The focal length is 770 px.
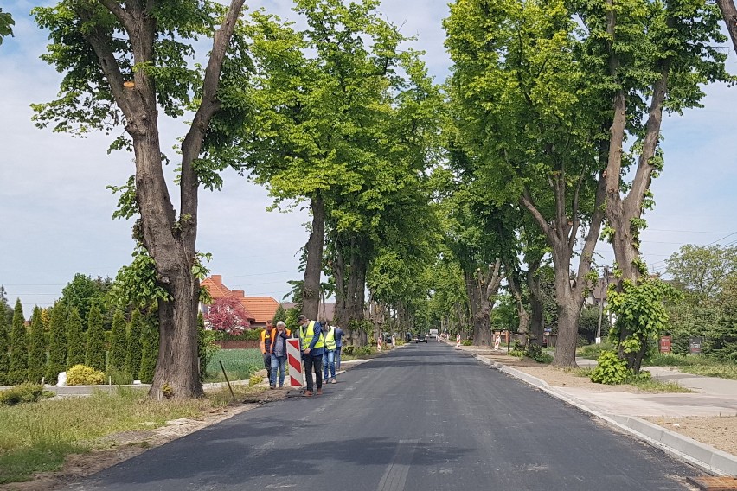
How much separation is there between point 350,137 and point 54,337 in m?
14.0

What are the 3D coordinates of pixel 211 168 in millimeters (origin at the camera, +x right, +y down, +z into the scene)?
(-3459, -1687, 17000)

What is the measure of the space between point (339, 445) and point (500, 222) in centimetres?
2652

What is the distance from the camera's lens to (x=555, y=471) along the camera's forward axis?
8523 millimetres

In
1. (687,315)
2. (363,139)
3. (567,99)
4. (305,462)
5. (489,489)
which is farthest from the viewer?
(687,315)

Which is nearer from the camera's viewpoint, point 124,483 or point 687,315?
point 124,483

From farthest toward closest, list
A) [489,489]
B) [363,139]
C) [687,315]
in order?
[687,315], [363,139], [489,489]

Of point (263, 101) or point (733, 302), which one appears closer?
point (263, 101)

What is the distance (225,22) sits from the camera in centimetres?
1702

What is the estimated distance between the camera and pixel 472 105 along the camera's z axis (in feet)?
94.1

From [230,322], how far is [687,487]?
2849 inches

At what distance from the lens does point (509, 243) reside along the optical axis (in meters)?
35.5

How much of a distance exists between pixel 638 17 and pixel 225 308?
60710 millimetres

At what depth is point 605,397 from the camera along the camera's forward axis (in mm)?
17703

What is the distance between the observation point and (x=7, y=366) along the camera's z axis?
2736 centimetres

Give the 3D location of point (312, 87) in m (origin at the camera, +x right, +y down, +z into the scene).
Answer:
(-2.21, -6.25, 30.53)

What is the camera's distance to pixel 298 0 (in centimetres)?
3231

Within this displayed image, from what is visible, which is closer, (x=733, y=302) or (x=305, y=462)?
(x=305, y=462)

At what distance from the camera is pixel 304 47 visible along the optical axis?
104ft

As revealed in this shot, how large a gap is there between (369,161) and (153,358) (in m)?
12.1

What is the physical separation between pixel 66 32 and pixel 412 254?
23.4m

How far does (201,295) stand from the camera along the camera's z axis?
17.2 meters

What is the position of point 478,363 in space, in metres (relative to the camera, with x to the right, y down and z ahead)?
(5.24, 5.61, 36.66)
